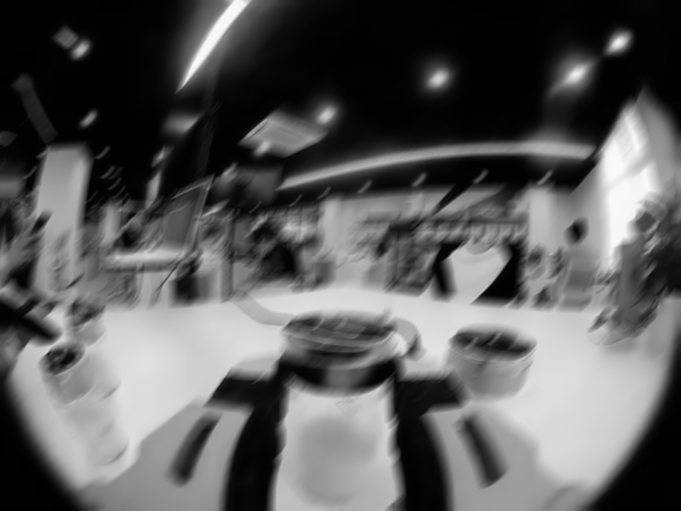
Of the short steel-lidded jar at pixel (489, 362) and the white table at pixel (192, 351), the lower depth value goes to the short steel-lidded jar.
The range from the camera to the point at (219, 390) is 63 mm.
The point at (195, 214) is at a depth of 563 mm.
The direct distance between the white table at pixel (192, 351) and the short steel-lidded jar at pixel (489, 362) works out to 372 mm.
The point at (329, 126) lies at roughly 3143 mm from the camera.
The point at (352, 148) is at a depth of 3888 mm.
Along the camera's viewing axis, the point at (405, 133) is 3225 mm out.
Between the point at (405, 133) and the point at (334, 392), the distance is 3933 mm.
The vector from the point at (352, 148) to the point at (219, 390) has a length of 4355 mm.
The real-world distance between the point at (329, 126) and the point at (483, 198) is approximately 3632 mm.
